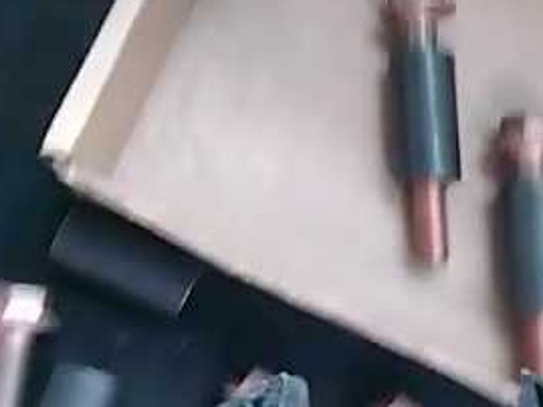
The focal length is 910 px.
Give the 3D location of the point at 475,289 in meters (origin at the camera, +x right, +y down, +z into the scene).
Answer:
(0.057, 0.024, 0.252)

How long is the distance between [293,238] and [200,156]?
34mm

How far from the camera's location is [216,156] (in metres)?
0.25

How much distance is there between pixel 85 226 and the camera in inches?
9.35

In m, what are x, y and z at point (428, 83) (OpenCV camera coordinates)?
(0.043, -0.033, 0.252)

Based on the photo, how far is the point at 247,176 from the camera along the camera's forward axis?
253 mm

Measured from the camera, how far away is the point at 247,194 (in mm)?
252

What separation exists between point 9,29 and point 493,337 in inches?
6.25

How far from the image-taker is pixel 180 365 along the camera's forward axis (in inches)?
9.78

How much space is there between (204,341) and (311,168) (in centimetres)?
5.6

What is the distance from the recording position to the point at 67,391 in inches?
9.06

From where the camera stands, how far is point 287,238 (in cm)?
25.1

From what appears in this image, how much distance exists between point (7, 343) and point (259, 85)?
9.5 cm

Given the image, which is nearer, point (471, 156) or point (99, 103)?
point (99, 103)

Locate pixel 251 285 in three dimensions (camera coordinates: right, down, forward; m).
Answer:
(-0.006, 0.022, 0.252)

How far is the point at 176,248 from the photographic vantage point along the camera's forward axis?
24.0 cm

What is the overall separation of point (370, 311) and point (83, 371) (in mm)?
77

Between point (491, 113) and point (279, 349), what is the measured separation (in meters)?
0.09

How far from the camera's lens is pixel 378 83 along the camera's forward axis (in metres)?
0.27

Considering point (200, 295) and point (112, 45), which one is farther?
point (200, 295)
